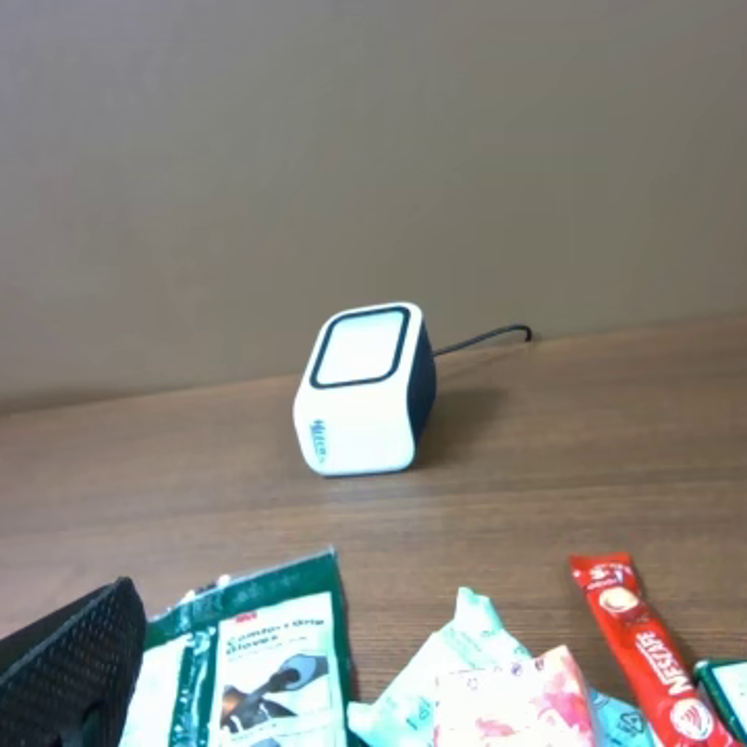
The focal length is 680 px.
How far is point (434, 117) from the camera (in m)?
0.563
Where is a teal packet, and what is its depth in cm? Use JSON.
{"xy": [247, 673], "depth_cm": 32.4}
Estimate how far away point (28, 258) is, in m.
0.703
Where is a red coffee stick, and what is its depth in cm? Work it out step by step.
Pixel: (625, 615)
Edge pixels: (622, 668), (671, 640)
Size in the image = √((671 - 622)² + (668 - 640)²) = 56 px
True size ≈ 2.4 cm
Depth = focal length · true size / size in the image = 680 · 2.4 / 56 = 29.1 cm
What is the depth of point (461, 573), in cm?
37.6
